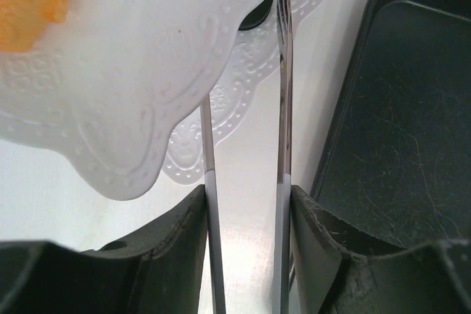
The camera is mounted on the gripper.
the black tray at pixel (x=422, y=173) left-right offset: 15.5 centimetres right
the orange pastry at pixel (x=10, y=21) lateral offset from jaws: 7.2 centimetres left
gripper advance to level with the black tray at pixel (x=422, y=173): 6.7 centimetres
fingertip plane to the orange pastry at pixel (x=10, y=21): 0.6 centimetres
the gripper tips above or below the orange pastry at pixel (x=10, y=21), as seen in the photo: below
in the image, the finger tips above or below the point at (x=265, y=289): above
